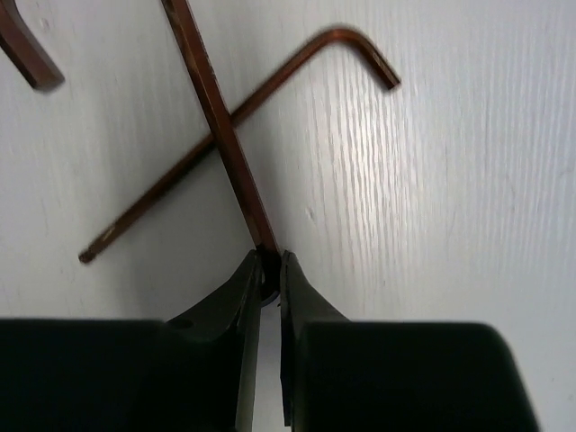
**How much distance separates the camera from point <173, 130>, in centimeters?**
13.9 cm.

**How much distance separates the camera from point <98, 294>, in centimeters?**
15.4 cm.

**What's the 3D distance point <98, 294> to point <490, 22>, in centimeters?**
19.4 cm.

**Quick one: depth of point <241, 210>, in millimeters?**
146 mm.

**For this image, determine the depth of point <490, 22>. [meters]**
0.131 m.

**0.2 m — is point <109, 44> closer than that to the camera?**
Yep.

